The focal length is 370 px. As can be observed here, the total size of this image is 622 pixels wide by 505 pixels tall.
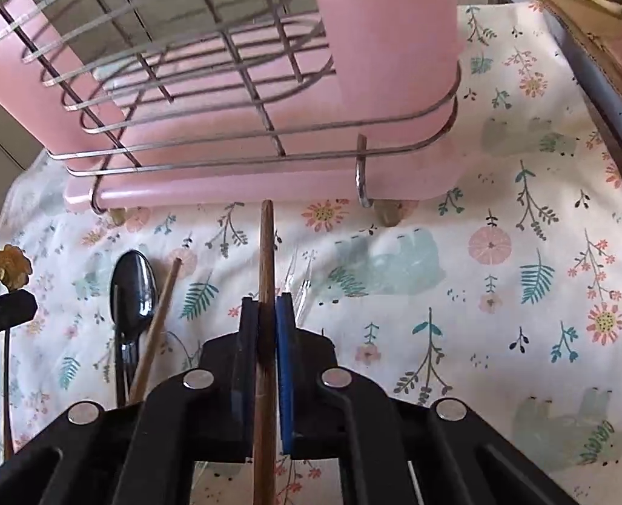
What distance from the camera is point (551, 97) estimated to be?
19.4 cm

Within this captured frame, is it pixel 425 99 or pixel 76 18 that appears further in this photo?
pixel 76 18

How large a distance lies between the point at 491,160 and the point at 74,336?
0.28 meters

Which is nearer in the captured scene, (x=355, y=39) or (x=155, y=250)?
(x=355, y=39)

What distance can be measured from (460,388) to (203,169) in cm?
17.1

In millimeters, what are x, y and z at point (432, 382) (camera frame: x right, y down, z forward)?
(54, 58, 152)

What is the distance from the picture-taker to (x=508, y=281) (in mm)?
162

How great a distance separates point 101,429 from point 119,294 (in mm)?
157

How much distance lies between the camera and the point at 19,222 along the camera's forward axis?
27.2cm

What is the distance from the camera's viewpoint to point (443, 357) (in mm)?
156

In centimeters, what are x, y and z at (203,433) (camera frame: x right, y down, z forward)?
(-2.1, 3.8, 6.9)

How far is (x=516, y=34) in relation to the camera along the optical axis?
22.6 centimetres

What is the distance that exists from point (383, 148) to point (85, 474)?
0.539 ft

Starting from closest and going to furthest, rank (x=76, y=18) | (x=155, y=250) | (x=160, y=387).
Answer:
(x=160, y=387), (x=155, y=250), (x=76, y=18)

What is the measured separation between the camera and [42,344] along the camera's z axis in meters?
0.21

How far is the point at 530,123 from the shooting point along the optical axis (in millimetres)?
193

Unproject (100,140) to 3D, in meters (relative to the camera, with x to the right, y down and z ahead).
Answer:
(-0.138, -0.072, 0.210)

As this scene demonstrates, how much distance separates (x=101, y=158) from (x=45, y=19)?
0.347 feet

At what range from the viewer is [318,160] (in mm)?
179

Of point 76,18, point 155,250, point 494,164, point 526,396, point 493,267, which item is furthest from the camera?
point 76,18

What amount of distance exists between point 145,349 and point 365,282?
0.377 ft

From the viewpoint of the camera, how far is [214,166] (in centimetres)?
19.5
